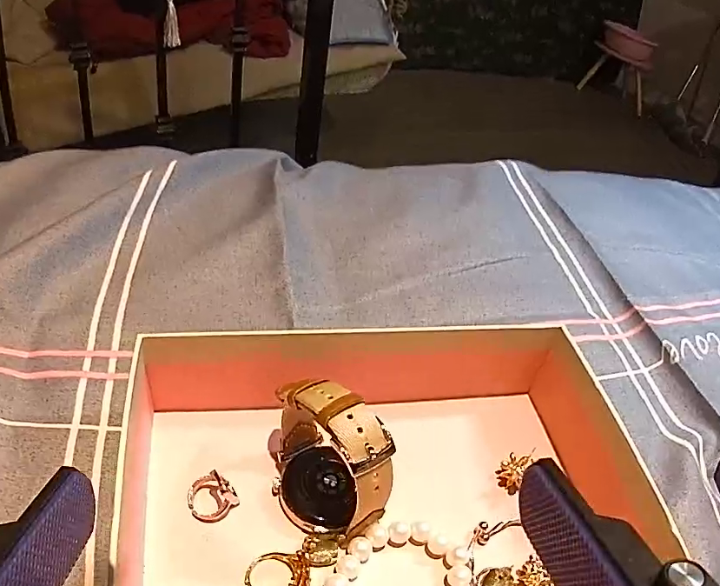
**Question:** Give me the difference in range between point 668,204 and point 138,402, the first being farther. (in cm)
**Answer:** 29.2

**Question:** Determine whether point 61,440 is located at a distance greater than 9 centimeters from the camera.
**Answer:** Yes.

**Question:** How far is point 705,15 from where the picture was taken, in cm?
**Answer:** 220.0

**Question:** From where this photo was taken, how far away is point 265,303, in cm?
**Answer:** 29.1

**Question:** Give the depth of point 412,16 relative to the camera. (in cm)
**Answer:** 213.5

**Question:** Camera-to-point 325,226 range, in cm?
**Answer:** 35.3

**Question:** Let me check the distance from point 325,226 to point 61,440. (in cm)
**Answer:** 21.4

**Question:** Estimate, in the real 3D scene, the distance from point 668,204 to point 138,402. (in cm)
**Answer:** 51.7

